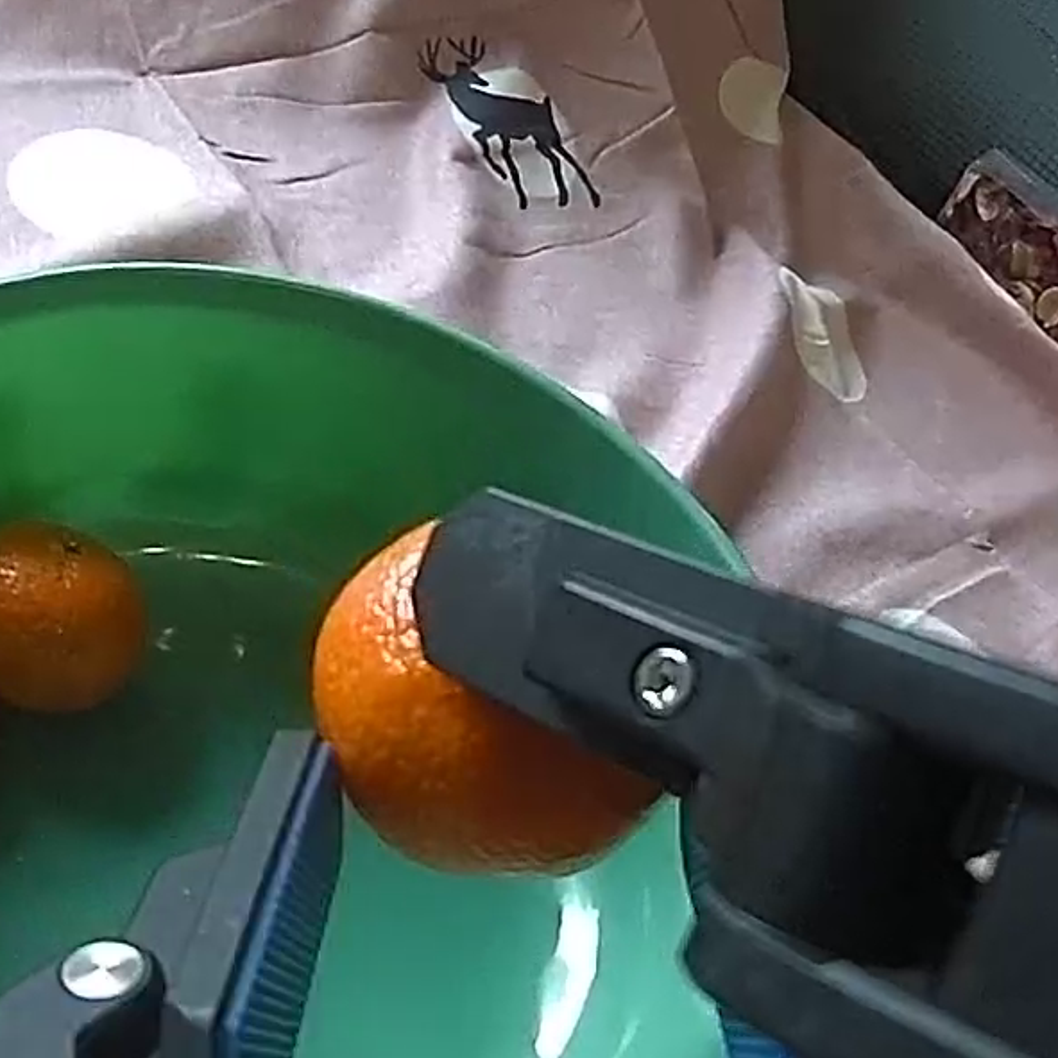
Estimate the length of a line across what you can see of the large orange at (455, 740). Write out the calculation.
Real size: about 3.8 cm
Edges: (337, 599), (562, 868)
Size in the image = sqrt((562 - 337)^2 + (868 - 599)^2) = 351 px
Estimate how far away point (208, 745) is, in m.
0.228
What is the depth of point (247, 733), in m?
0.234
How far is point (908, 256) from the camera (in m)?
0.554
